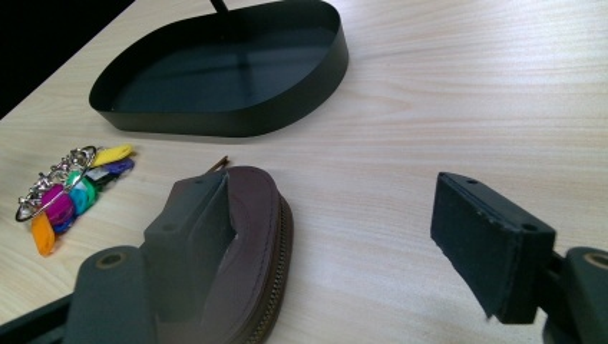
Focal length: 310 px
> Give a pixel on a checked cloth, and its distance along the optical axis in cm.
I don't see a checked cloth.
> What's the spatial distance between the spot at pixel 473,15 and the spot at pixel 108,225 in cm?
Roughly 33.5 cm in a straight line.
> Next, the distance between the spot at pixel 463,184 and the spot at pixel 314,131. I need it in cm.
My estimate is 15.2 cm.
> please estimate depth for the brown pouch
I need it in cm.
Depth: 16.0 cm.
